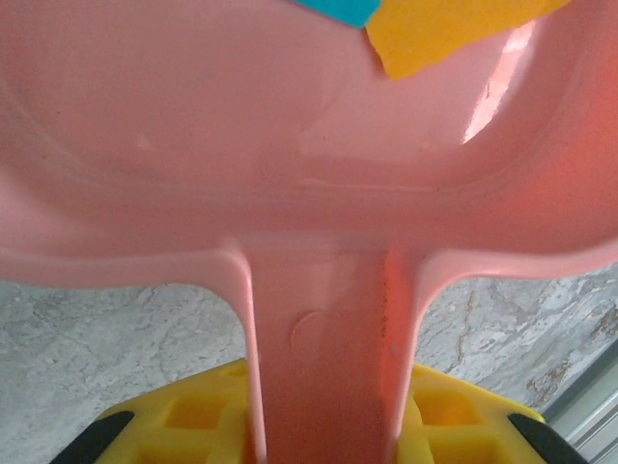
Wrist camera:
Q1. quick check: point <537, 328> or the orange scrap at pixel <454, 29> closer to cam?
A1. the orange scrap at pixel <454, 29>

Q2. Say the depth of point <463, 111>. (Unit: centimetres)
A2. about 9 centimetres

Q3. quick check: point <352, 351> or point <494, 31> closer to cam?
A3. point <352, 351>

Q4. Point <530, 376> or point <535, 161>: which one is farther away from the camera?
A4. point <530, 376>

